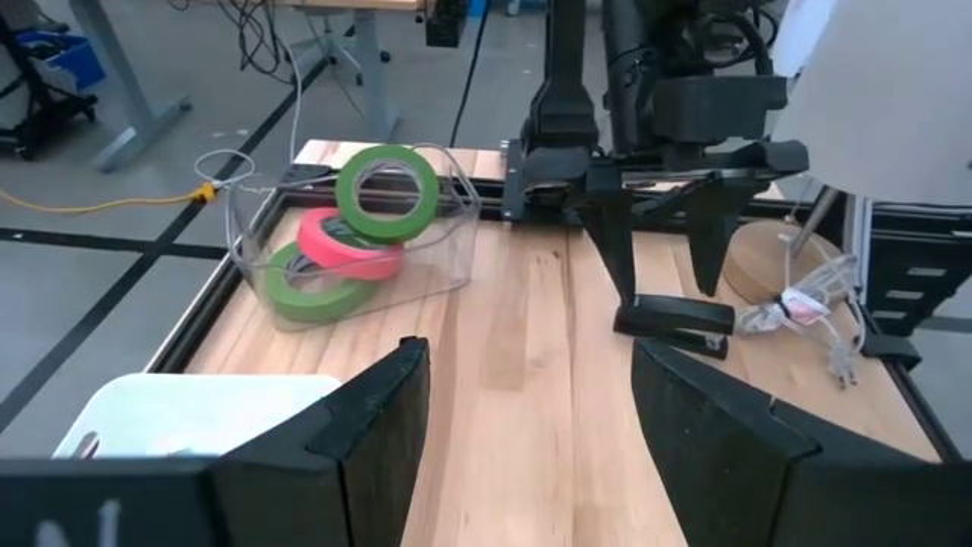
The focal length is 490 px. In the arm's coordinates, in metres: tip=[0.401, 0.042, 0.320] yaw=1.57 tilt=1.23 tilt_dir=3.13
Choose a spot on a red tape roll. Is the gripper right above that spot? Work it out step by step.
Red tape roll: at (359, 259)
Spot straight below the gripper: below the picture
Error right in the picture ≈ -0.146 m
Error up in the picture ≈ 0.348 m
Picture right, in the arm's axes = (cos(yaw), sin(yaw)) = (cos(1.57), sin(1.57)) = (0.001, 1.000)
Picture up, in the arm's axes = (-sin(yaw), cos(yaw)) = (-1.000, 0.001)
Move = error right × picture right + error up × picture up = -0.146 × (0.001, 1.000) + 0.348 × (-1.000, 0.001) = (-0.348, -0.146) m
Goal = tip + move = (0.401, 0.042) + (-0.348, -0.146) = (0.053, -0.104) m
Length of the move = √((-0.348)² + (-0.146)²) = 0.377 m
Lined up (within 0.02 m)? 0.377 ≥ 0.02, so no
